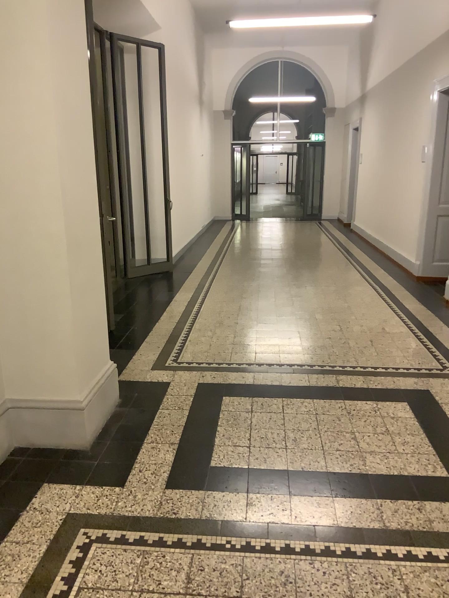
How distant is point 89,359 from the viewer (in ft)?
9.63

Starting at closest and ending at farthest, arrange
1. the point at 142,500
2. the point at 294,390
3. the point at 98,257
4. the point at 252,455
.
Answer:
the point at 142,500 < the point at 252,455 < the point at 98,257 < the point at 294,390

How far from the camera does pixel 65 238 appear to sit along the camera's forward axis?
2.54 metres

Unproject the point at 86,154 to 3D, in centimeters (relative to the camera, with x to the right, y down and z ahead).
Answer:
(-76, -77, 276)

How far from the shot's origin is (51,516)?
2205 mm

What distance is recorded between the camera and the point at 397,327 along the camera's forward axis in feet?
15.3

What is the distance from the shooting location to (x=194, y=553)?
1992 mm

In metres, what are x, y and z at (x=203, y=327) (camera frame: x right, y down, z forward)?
(-0.19, 0.33, 4.73)

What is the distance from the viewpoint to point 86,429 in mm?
2779

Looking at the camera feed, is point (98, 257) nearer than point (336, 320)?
Yes

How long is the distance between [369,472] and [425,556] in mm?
573

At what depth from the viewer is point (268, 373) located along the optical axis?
373cm

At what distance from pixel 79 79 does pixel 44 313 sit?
126cm

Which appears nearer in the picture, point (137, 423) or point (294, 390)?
point (137, 423)

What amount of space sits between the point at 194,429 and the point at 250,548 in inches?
39.5

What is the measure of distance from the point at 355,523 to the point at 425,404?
1305 millimetres

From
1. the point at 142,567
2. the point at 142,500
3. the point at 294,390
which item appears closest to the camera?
the point at 142,567

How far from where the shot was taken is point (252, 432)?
2918mm

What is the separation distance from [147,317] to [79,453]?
233cm

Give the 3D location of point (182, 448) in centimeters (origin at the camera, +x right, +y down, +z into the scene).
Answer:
(-23, 86, 275)

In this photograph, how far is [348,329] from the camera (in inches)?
182

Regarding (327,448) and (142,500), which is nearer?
(142,500)

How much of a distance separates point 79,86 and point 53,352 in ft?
4.71
